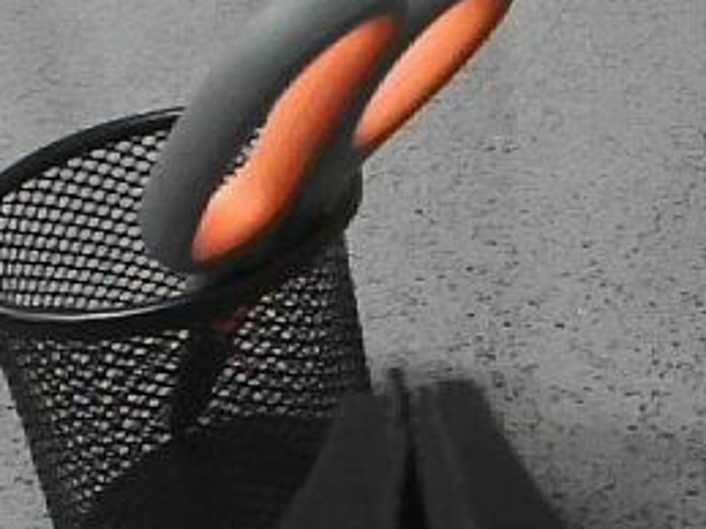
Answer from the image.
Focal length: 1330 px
the spot at (110,44)/the spot at (47,440) farther from lens: The spot at (110,44)
the spot at (464,421) z-depth: 4.1 in
deeper of the spot at (467,178) and the spot at (590,462): The spot at (467,178)
